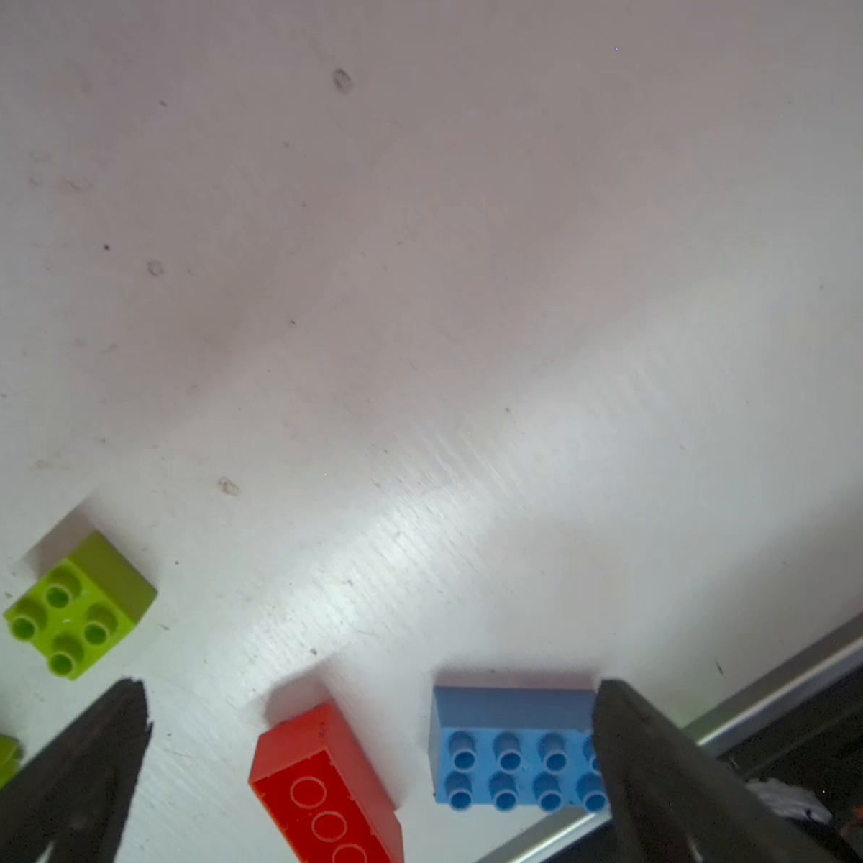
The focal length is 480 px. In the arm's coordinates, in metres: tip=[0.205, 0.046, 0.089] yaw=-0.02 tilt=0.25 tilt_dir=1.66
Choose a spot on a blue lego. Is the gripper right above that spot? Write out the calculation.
Blue lego: at (510, 738)
Going straight down, the gripper lands at: (367, 529)
Offset right in the image: about 0.050 m
Offset up in the image: about -0.067 m
Image right, in the arm's axes = (cos(yaw), sin(yaw)) = (cos(-0.02), sin(-0.02)) = (1.000, -0.020)
Image up, in the arm's axes = (-sin(yaw), cos(yaw)) = (0.020, 1.000)
Move = offset right * image right + offset up * image up = 0.050 * (1.000, -0.020) + (-0.067) * (0.020, 1.000) = (0.049, -0.068) m
Goal = tip + move = (0.205, 0.046) + (0.049, -0.068) = (0.254, -0.022) m
Distance to move = sqrt(0.049^2 + (-0.068)^2) = 0.084 m
Lined up (within 0.02 m)? 0.084 >= 0.02, so no
